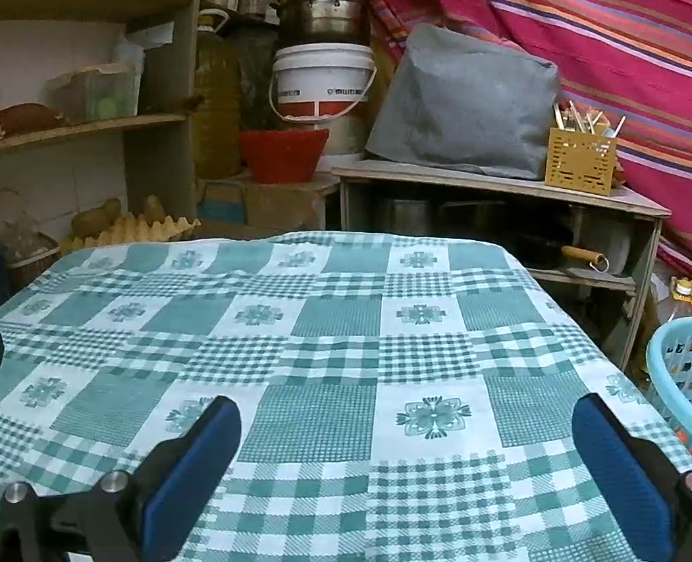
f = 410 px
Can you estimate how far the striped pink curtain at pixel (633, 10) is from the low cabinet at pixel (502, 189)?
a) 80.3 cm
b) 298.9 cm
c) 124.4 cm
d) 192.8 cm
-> a
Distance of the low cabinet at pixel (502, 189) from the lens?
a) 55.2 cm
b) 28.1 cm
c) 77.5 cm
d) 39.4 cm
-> c
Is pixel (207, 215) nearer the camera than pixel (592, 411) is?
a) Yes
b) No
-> b
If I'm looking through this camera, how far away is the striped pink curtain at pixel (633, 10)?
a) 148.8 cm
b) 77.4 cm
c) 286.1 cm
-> b
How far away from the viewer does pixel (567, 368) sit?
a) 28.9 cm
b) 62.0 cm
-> a
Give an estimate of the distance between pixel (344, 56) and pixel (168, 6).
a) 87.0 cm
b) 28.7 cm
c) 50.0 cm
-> c
